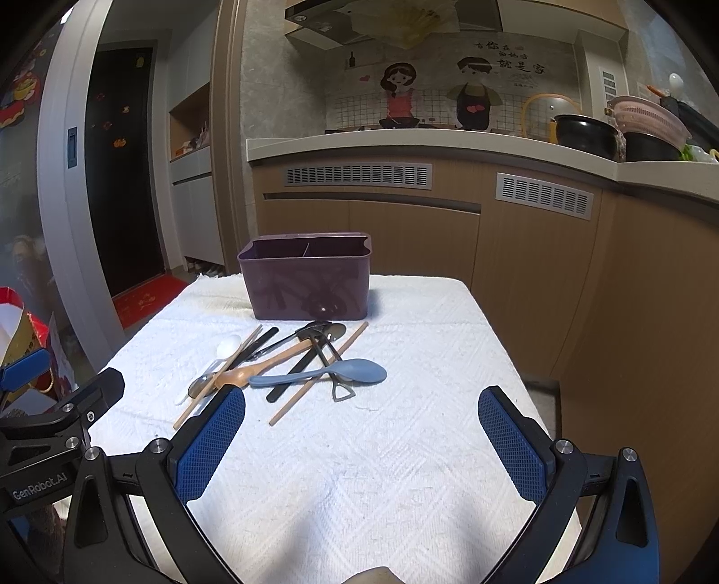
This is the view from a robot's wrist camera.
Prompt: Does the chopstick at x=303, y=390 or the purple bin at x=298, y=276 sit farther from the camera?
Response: purple bin

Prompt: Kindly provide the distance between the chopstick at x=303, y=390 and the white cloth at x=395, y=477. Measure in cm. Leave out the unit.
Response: 14.1

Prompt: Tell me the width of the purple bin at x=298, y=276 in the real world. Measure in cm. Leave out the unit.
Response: 18.3

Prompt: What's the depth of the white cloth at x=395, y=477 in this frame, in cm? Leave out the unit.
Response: 19.9

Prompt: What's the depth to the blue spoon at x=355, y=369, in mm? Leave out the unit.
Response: 301

